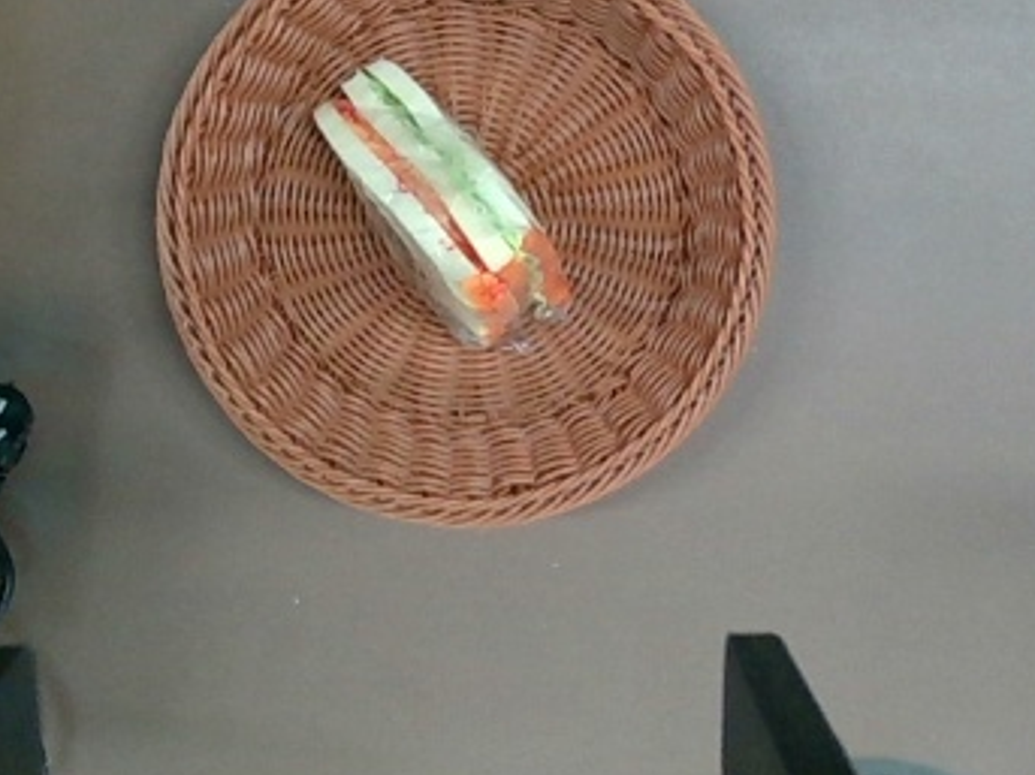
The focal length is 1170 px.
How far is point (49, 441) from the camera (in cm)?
61.6
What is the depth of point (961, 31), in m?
0.607
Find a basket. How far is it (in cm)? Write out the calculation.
Position in the image: (653, 390)
Endpoints: (155, 220), (773, 220)
Size in pixels = 773 - 155 = 618 px
Actual size: about 29.2 cm
Depth = focal length * actual size / size in pixels = 1170 * 29.2 / 618 = 55.3 cm
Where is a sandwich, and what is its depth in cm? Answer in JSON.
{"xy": [448, 209], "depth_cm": 49.9}
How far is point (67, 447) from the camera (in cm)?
61.6
